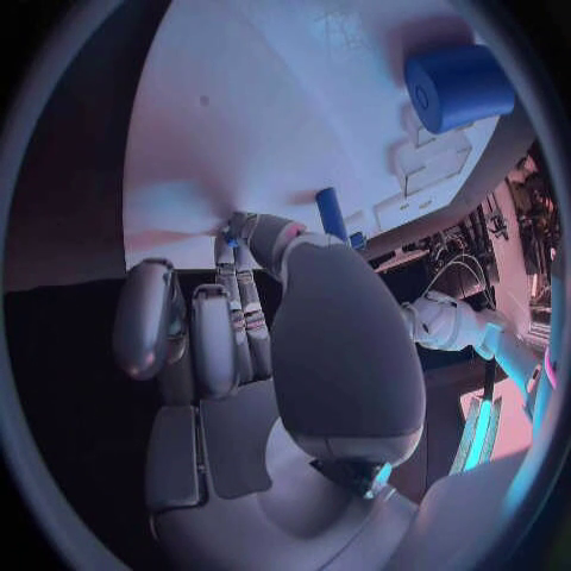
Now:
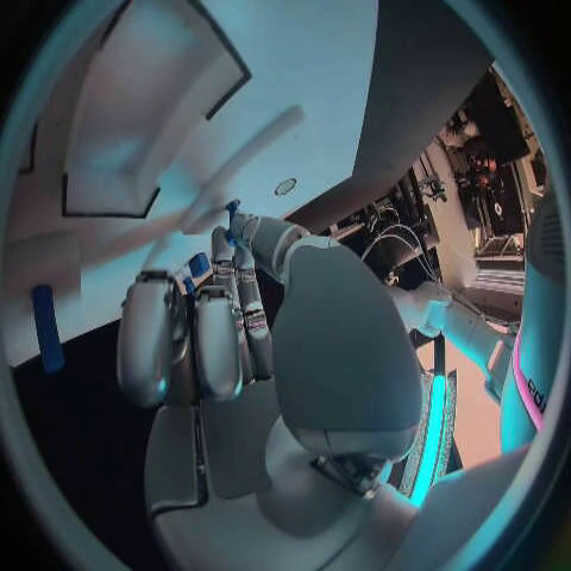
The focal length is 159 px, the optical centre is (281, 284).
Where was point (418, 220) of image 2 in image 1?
[483, 251]
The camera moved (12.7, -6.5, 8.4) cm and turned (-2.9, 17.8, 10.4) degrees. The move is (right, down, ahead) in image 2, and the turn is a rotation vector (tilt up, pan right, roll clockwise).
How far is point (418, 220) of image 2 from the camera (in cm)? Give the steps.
Same point in image 1: (483, 251)
Lens distortion: too large to triangulate
Estimated depth ≈ 41.1 cm
